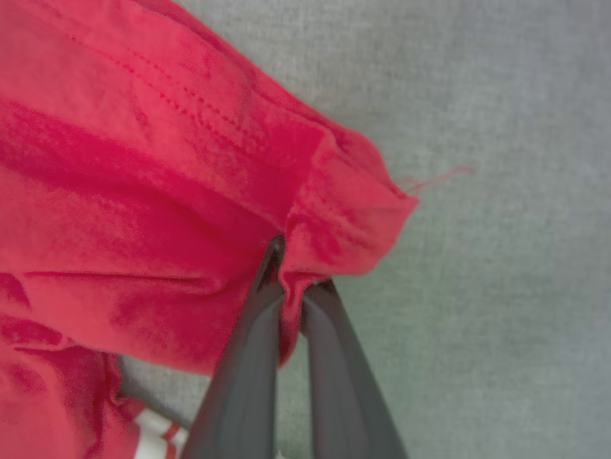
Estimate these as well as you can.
The camera sees the point at (515, 65) at a depth of 103 mm.
The depth of the point at (366, 78) is 99 mm.
The 3D distance between the point at (296, 386) and the point at (260, 195) comes to 71 mm.
In this image, the depth of the point at (296, 386) is roughly 114 mm.
Measured from the camera, the point at (62, 401) is 100 mm away.
The point at (62, 401) lies at a distance from the point at (280, 199) of about 102 mm.
The image puts the point at (229, 247) at a depth of 103 mm.
